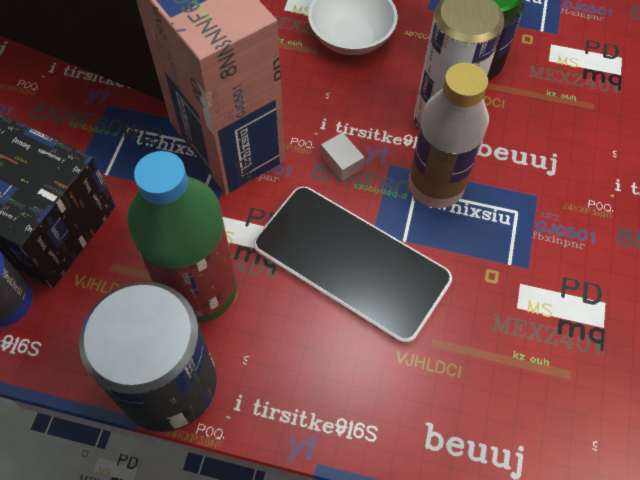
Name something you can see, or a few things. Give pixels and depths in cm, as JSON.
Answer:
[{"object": "bowl", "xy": [352, 24], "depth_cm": 71.4}, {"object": "phone", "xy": [354, 264], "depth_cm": 58.5}]

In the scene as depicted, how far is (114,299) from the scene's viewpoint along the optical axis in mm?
459

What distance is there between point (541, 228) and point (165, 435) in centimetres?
34.9

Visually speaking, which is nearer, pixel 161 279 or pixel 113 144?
pixel 161 279

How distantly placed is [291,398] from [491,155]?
28.3cm

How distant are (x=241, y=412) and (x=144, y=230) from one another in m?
0.17

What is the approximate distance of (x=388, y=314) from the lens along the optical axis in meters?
0.56

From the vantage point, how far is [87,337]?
446 millimetres

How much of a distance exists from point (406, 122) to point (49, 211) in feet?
1.05

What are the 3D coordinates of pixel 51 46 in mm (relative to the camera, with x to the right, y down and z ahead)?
(-251, -181, 671)

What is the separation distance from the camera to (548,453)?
525mm

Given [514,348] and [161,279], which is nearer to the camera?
[161,279]

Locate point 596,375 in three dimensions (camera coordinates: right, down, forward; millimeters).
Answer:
(213, 104, 552)

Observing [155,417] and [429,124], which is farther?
[429,124]

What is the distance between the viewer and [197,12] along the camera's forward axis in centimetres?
49.2

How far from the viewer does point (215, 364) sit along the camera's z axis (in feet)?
1.81

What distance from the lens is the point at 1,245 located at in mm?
541

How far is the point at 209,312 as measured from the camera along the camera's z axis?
555mm
